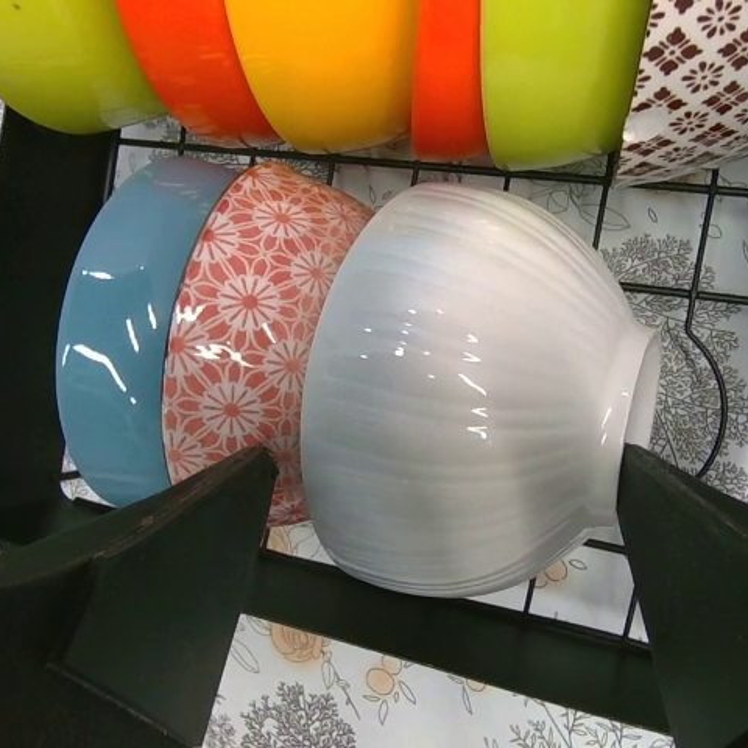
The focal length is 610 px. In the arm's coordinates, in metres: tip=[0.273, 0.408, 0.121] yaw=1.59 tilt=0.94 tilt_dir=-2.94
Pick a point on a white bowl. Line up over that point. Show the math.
White bowl: at (468, 405)
Where the gripper would land: (440, 459)
Error right in the picture ≈ 0.011 m
Error up in the picture ≈ 0.013 m
Picture right, in the arm's axes = (cos(yaw), sin(yaw)) = (cos(1.59), sin(1.59)) = (-0.019, 1.000)
Picture up, in the arm's axes = (-sin(yaw), cos(yaw)) = (-1.000, -0.019)
Move = error right × picture right + error up × picture up = 0.011 × (-0.019, 1.000) + 0.013 × (-1.000, -0.019) = (-0.013, 0.011) m
New position = tip + move = (0.273, 0.408) + (-0.013, 0.011) = (0.260, 0.419) m
Length of the move = √((-0.013)² + 0.011²) = 0.017 m
Lined up before moving (within 0.02 m)? 0.017 < 0.02, so yes
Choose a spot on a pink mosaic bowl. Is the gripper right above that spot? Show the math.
Pink mosaic bowl: at (251, 312)
Where the gripper would land: (440, 459)
Error right in the picture ≈ -0.041 m
Error up in the picture ≈ 0.035 m
Picture right, in the arm's axes = (cos(yaw), sin(yaw)) = (cos(1.59), sin(1.59)) = (-0.019, 1.000)
Picture up, in the arm's axes = (-sin(yaw), cos(yaw)) = (-1.000, -0.019)
Move = error right × picture right + error up × picture up = -0.041 × (-0.019, 1.000) + 0.035 × (-1.000, -0.019) = (-0.034, -0.042) m
New position = tip + move = (0.273, 0.408) + (-0.034, -0.042) = (0.239, 0.366) m
Length of the move = √((-0.034)² + (-0.042)²) = 0.054 m
Lined up (within 0.02 m)? 0.054 ≥ 0.02, so no
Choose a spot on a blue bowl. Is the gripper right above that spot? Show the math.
Blue bowl: at (111, 335)
Where the gripper would land: (440, 459)
Error right in the picture ≈ -0.078 m
Error up in the picture ≈ 0.030 m
Picture right, in the arm's axes = (cos(yaw), sin(yaw)) = (cos(1.59), sin(1.59)) = (-0.019, 1.000)
Picture up, in the arm's axes = (-sin(yaw), cos(yaw)) = (-1.000, -0.019)
Move = error right × picture right + error up × picture up = -0.078 × (-0.019, 1.000) + 0.030 × (-1.000, -0.019) = (-0.029, -0.079) m
New position = tip + move = (0.273, 0.408) + (-0.029, -0.079) = (0.244, 0.329) m
Length of the move = √((-0.029)² + (-0.079)²) = 0.084 m
Lined up (within 0.02 m)? 0.084 ≥ 0.02, so no
